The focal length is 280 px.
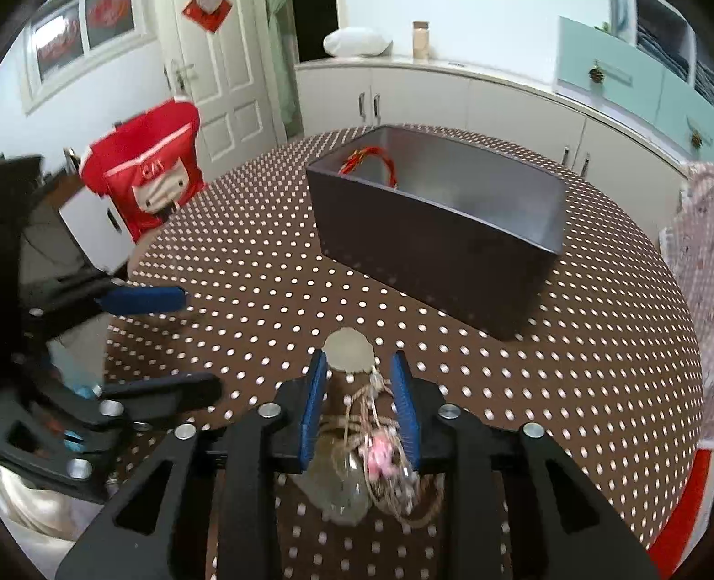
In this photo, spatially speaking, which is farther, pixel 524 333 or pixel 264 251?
pixel 264 251

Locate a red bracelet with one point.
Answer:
[370,160]

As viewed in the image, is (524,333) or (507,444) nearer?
(507,444)

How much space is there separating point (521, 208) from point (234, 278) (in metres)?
0.21

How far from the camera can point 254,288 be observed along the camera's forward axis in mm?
181

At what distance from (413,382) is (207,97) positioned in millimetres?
1949

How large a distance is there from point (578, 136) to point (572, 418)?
853 millimetres

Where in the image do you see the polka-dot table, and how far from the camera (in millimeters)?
(276, 284), 181 millimeters

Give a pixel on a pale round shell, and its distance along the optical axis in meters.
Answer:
(349, 356), 0.145 meters

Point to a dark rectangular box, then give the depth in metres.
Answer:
(439,224), 0.120 metres

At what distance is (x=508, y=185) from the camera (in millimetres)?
166

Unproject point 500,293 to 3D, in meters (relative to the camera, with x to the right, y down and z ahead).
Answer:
(0.069, 0.002, 0.123)

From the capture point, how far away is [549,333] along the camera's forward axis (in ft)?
0.47

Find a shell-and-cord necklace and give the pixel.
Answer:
(362,429)

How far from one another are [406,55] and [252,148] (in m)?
1.30

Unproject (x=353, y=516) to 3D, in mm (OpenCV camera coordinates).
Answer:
(-2, 98, 93)

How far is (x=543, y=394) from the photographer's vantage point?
0.391ft

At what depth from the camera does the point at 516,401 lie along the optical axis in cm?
11.9

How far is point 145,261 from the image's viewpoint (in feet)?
0.69

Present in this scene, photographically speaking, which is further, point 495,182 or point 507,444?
point 495,182

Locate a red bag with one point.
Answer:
[144,173]

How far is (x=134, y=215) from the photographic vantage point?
27.34 inches

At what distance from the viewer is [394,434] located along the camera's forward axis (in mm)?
114
